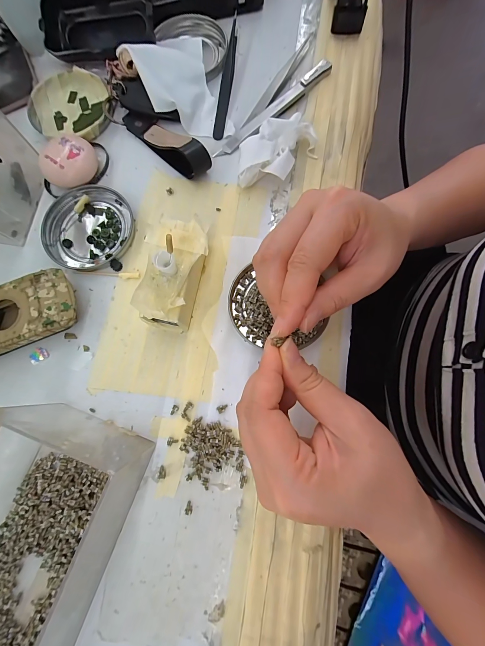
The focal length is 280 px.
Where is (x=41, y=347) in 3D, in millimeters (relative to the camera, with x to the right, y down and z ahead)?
(-168, 20, 230)

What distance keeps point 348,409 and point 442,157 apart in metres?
1.910

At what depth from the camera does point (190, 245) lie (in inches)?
8.13

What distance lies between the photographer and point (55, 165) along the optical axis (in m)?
0.238

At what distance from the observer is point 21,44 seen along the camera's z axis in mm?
284

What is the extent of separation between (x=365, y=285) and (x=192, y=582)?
232 millimetres

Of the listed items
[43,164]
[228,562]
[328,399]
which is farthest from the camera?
[43,164]

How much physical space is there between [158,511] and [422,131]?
1986 mm

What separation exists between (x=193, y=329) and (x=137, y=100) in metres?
0.220

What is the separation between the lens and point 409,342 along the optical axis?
10.80 inches

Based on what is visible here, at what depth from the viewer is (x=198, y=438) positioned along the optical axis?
0.205 metres

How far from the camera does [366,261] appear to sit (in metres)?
0.166

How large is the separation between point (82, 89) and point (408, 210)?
332mm

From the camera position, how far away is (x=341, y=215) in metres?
0.149

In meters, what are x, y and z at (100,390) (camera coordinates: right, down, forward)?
(-0.114, 0.054, 0.221)

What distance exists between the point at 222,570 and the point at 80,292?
0.240m

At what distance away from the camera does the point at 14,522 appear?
0.198 m

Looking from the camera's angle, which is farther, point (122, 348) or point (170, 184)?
point (170, 184)

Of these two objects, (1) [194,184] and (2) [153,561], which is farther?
(1) [194,184]

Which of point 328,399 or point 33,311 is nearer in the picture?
point 328,399

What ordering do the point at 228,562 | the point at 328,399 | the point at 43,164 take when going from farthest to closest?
the point at 43,164 > the point at 228,562 > the point at 328,399

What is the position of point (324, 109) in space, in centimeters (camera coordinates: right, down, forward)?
(7.6, -19.8, 25.6)

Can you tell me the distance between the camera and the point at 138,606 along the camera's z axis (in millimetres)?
191
